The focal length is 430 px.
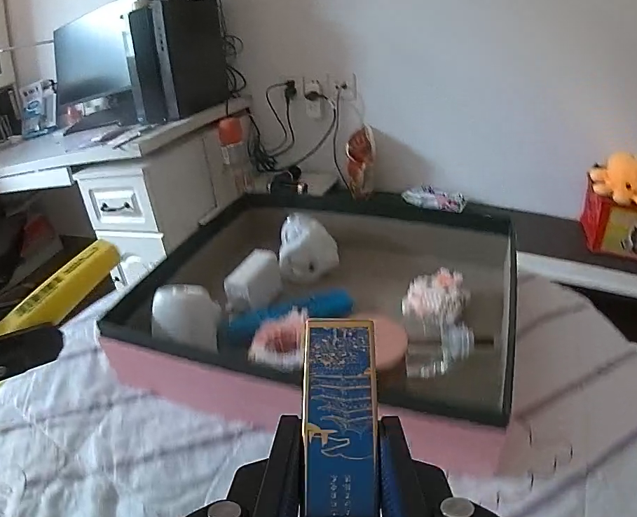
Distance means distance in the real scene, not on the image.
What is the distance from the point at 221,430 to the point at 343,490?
0.631ft

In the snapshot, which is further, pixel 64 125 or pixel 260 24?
pixel 64 125

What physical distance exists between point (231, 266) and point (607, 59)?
1156 millimetres

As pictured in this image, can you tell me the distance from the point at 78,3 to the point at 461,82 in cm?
158.8

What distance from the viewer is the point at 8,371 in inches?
5.41

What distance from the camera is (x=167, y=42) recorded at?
3.383 feet

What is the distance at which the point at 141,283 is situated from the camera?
0.325 metres

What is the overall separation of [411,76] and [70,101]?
1.300 m

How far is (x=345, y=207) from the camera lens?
0.424m

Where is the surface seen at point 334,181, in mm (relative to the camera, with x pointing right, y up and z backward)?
(50, 248, -1378)

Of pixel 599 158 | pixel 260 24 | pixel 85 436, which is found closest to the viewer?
pixel 85 436

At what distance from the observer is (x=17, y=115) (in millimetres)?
1804

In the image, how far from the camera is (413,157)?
129.1cm

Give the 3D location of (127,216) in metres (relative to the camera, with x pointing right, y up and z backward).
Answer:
(-0.520, 0.128, -1.103)

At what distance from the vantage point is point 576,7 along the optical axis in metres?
0.878

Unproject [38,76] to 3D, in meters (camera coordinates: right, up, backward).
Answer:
(-1.389, 0.967, -1.693)

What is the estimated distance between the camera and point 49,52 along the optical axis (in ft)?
5.247

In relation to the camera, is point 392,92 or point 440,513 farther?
point 392,92

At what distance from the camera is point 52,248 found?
2133 mm

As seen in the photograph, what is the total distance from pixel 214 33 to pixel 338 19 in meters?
0.380

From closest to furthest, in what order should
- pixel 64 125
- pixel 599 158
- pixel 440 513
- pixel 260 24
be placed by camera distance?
pixel 440 513 → pixel 599 158 → pixel 260 24 → pixel 64 125

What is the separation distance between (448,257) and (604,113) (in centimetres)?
99.2
